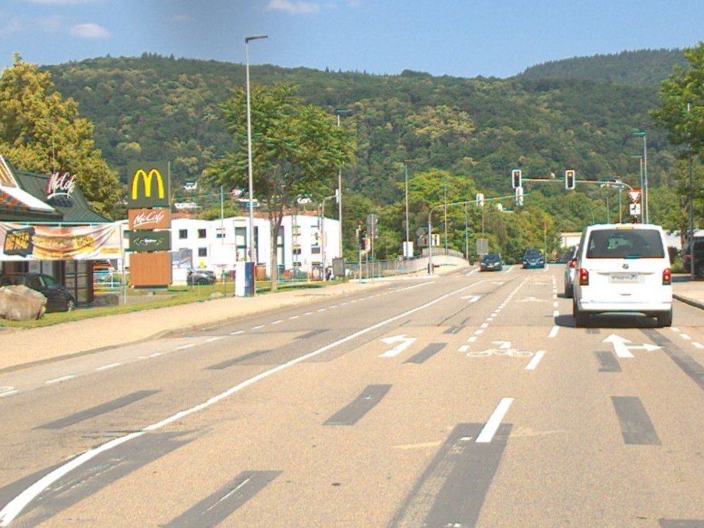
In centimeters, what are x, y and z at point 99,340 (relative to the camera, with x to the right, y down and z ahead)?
(-486, 140, 2477)

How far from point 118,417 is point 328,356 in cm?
607

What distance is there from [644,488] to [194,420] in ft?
17.2

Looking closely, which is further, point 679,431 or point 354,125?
point 354,125

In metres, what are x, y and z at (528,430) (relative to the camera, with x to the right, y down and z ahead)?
(1.48, 1.32, 10.44)

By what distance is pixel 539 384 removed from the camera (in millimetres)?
13815

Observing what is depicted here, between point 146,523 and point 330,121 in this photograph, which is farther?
point 330,121

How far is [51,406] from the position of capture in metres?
13.6

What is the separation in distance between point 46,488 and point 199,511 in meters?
1.65

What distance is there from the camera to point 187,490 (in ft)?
26.9

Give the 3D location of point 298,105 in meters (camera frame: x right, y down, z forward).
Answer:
(-2.25, -6.44, 53.93)

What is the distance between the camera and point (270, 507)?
758cm

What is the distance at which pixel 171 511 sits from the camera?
299 inches

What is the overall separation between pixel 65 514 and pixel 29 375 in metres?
11.0

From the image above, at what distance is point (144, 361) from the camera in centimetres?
1929

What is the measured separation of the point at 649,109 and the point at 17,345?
37222 mm

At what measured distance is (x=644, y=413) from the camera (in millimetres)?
11377

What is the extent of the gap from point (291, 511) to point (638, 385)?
702 centimetres

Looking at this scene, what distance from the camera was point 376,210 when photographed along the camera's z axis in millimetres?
66292

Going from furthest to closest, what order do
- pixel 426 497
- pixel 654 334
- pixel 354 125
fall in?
pixel 354 125 → pixel 654 334 → pixel 426 497

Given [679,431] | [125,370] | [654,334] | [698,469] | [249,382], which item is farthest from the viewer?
[654,334]

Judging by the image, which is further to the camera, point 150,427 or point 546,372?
point 546,372

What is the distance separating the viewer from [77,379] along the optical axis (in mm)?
16885
